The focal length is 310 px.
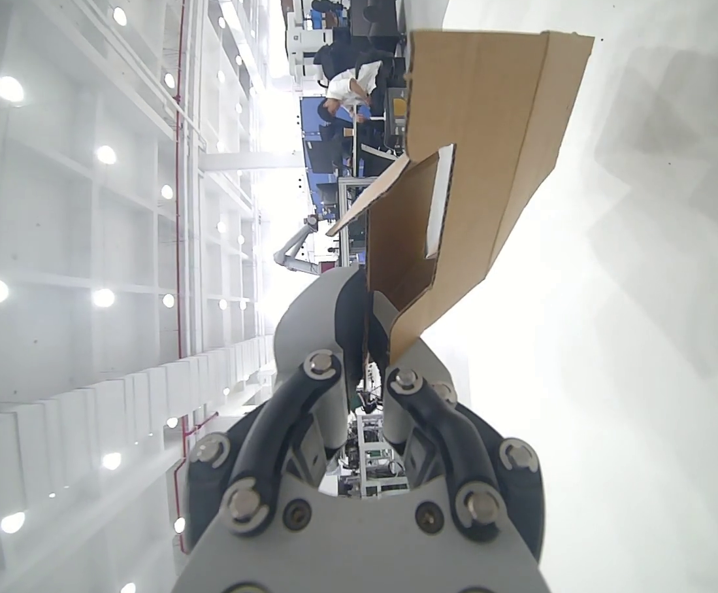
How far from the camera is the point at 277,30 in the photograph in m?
6.102

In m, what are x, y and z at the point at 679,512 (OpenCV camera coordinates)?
(0.209, 0.141, 0.178)

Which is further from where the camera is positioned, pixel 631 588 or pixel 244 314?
pixel 244 314

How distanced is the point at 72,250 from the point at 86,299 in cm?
68.0

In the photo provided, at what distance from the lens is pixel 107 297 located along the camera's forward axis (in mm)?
4392

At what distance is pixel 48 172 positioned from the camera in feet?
12.170

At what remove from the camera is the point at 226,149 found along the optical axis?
658.2 centimetres

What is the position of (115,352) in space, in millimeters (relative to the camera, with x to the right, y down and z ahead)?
(-3637, 827, 4546)

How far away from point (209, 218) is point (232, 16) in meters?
3.985

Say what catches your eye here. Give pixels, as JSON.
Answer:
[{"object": "carton", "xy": [477, 164]}]

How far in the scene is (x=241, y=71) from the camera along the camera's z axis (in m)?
6.479

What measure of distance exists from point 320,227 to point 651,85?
13.349 feet

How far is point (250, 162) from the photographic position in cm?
640.0

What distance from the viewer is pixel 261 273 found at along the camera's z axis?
7.667 meters

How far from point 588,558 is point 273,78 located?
7.898 metres

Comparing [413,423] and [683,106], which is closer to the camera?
[413,423]

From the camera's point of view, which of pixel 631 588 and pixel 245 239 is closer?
pixel 631 588

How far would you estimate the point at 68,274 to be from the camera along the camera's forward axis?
4.014m
